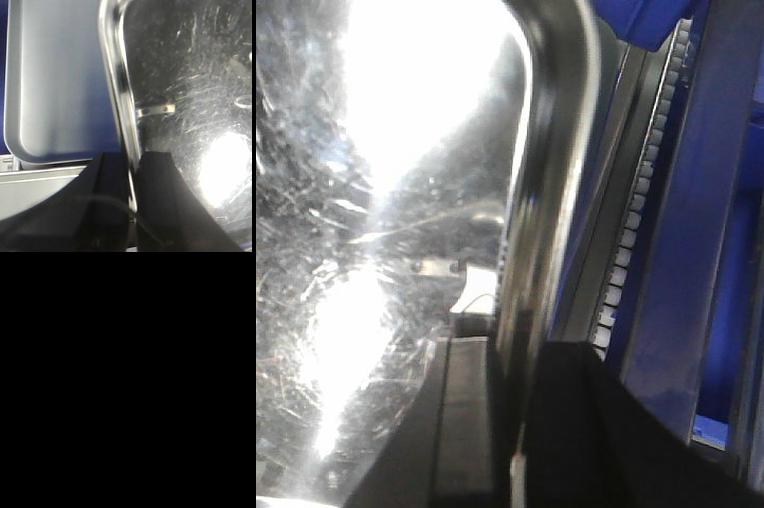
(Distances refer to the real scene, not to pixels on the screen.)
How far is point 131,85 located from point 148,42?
2.2cm

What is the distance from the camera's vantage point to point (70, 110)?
282mm

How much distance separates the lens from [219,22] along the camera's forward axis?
0.425 feet

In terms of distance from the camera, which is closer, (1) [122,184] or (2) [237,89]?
(1) [122,184]

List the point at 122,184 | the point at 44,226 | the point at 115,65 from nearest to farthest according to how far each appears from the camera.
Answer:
the point at 44,226, the point at 122,184, the point at 115,65

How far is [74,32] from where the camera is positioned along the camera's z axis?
292 millimetres

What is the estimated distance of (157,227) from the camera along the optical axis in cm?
6.8

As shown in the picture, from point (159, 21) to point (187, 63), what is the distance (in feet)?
0.083

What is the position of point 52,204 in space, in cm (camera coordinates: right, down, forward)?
(-2.0, 2.1, 7.1)

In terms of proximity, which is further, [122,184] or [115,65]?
[115,65]

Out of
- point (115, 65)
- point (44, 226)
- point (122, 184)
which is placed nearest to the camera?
point (44, 226)

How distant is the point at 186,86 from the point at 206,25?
32mm

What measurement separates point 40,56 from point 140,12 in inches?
7.81

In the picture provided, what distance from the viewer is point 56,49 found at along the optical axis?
289mm

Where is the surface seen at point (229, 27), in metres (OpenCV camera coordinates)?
(0.053, -0.051, 0.131)

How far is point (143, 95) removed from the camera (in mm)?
126

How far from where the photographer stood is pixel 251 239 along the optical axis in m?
0.150

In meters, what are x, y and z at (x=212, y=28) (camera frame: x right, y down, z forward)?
(0.044, -0.050, 0.129)

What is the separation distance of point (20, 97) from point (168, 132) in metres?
0.206

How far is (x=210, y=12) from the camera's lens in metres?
0.127

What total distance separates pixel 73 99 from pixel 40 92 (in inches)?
1.43

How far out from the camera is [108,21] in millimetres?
117

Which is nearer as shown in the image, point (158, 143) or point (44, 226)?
point (44, 226)
